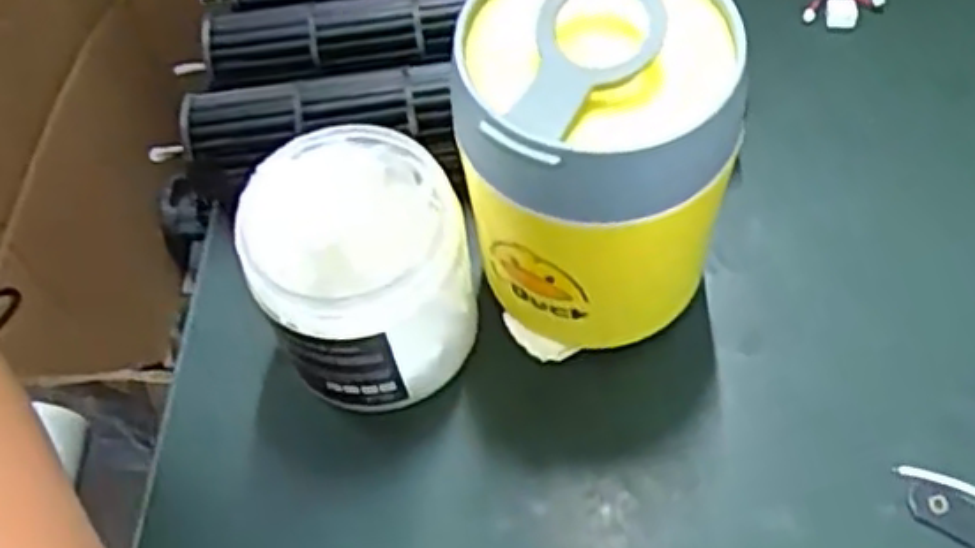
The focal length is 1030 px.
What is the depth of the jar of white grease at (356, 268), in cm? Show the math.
Edges: (356, 125), (356, 411)
Actual span ≈ 10.3 cm
Span in the image = 411 - 125 = 286 px
Depth = focal length × actual span / span in the image = 1030 × 10.3 / 286 = 37.1 cm
